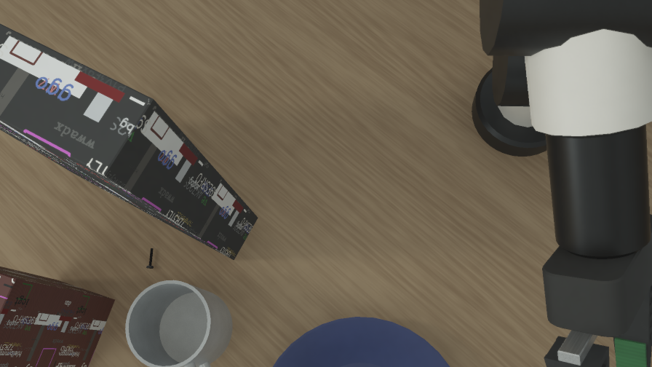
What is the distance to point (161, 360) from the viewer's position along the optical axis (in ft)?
1.837

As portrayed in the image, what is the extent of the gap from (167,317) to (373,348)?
8.29 inches

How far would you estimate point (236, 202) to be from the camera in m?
0.548

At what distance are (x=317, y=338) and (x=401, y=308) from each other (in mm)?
89

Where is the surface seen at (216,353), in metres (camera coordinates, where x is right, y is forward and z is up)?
(-0.105, 0.574, -0.163)

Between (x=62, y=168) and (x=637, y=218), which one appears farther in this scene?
(x=62, y=168)

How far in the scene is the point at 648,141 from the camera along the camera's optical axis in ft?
2.027

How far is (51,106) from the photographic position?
344mm

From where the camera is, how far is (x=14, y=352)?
0.476 meters

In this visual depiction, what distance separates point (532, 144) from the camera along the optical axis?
1.946 feet

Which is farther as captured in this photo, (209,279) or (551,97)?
(209,279)

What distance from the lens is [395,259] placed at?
607 millimetres

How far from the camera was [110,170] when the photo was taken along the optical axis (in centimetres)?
33.2

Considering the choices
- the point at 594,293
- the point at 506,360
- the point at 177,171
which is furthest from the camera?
the point at 506,360

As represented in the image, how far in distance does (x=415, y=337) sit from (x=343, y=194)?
6.45 inches

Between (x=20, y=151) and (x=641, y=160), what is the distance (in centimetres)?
63.5

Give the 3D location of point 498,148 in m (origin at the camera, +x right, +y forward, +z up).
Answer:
(0.179, 0.620, 0.036)

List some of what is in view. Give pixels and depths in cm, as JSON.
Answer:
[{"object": "box", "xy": [116, 142], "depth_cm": 33.4}]
